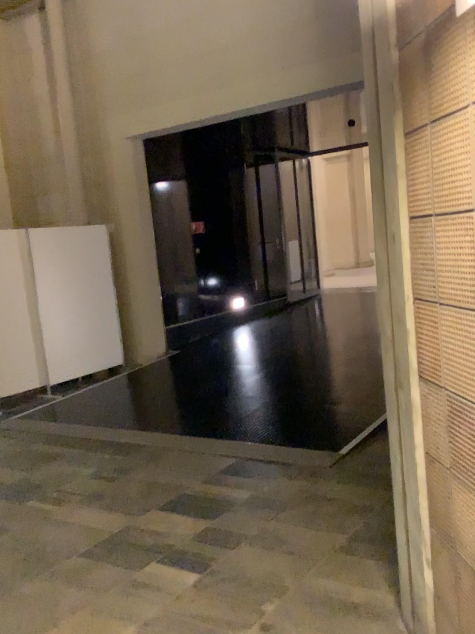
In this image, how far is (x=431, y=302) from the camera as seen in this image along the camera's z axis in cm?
200

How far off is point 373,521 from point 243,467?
1.26m

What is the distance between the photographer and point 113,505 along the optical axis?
4.17 metres

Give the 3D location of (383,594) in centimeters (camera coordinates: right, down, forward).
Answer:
(62, 118, 284)

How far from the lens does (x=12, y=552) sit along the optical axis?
3.59 metres

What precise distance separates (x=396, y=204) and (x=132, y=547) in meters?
2.34

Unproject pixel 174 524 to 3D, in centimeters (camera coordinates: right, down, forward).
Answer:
(-36, 118, 378)

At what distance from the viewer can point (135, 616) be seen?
2856 millimetres

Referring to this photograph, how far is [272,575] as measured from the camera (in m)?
3.11

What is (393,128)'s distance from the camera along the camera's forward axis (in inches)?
84.8

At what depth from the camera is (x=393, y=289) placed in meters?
2.27

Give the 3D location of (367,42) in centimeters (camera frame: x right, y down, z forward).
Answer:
(42, -89, 221)

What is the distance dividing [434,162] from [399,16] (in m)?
0.48

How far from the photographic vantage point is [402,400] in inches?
90.5

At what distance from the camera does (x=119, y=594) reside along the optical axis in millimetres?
3053
